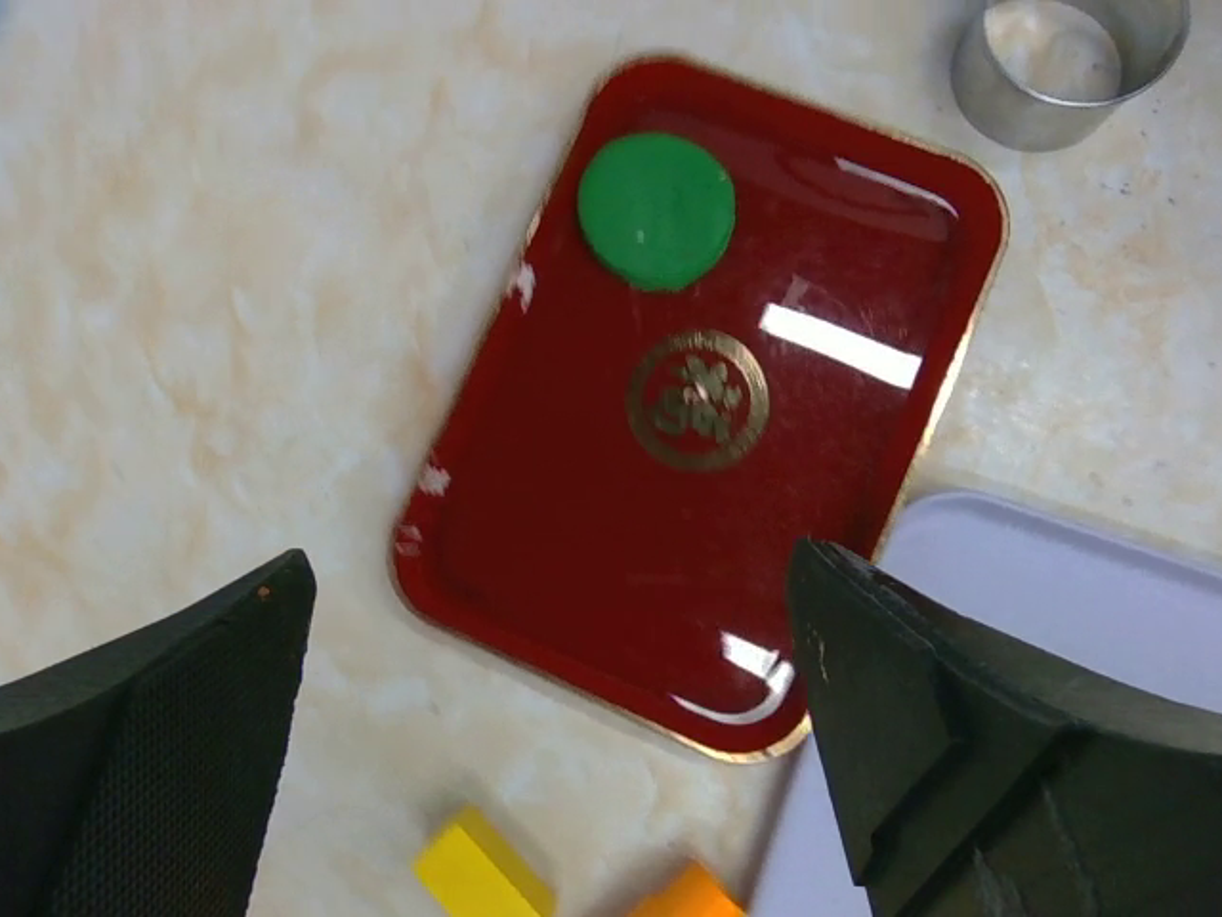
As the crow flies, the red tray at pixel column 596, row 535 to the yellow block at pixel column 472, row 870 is 12.8 cm.
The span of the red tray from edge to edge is 16.6 cm.
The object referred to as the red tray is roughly 24.0 cm long.
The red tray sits 32.2 cm from the camera.
